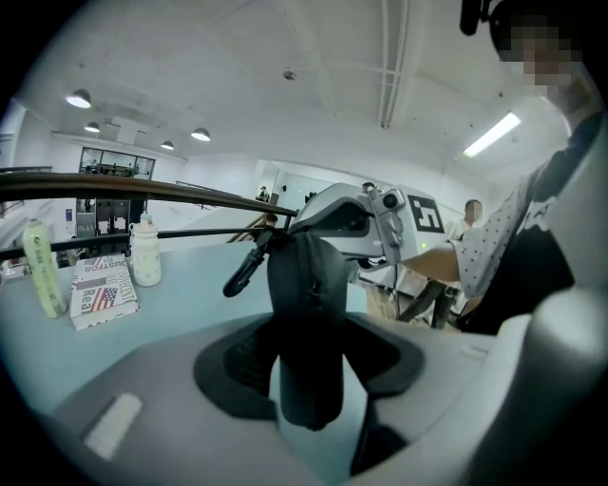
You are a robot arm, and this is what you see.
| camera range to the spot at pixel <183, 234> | 62 cm |
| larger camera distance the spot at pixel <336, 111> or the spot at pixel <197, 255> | The spot at pixel <336, 111> |
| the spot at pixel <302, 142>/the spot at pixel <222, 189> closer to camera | The spot at pixel <302, 142> |
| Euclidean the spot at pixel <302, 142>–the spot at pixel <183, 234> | 359 cm |
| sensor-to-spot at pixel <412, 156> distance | 248 cm |
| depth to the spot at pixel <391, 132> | 252 cm |
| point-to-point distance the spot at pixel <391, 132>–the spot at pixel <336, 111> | 141 cm |
